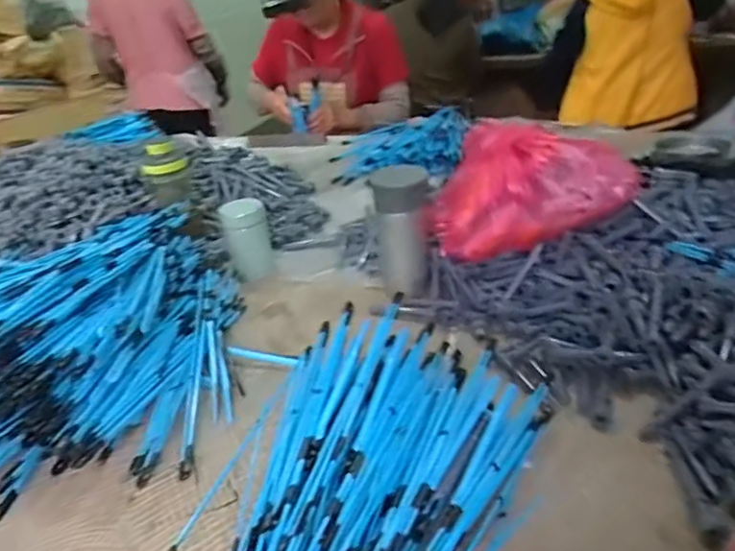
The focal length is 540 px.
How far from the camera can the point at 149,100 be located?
7.356 ft

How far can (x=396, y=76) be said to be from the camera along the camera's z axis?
1.579m

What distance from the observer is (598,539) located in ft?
1.373

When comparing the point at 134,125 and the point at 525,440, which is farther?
the point at 134,125

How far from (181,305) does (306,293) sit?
0.601 feet

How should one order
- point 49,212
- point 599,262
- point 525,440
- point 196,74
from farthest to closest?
1. point 196,74
2. point 49,212
3. point 599,262
4. point 525,440

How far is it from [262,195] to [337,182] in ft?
0.673

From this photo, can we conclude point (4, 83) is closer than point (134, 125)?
No

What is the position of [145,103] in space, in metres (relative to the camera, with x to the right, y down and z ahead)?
(-0.917, -0.713, 2.240)

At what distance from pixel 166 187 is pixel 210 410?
0.474 meters

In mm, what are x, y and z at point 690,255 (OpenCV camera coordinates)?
(375, -23, 630)

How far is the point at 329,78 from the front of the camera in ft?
5.378

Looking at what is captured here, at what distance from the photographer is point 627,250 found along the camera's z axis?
67.2cm

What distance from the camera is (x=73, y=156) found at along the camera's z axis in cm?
94.8

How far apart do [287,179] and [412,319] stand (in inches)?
22.00

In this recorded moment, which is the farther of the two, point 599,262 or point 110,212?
point 110,212

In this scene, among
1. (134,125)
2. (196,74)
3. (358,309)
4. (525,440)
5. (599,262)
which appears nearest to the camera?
(525,440)

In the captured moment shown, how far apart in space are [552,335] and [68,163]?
0.836m

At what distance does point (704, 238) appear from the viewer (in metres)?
0.646

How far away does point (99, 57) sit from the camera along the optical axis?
2.279 m

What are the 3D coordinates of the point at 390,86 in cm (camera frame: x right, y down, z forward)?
(6.9, -56.3, 161.7)

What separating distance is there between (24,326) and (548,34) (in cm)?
223.8

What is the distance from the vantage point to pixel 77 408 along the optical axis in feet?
1.735
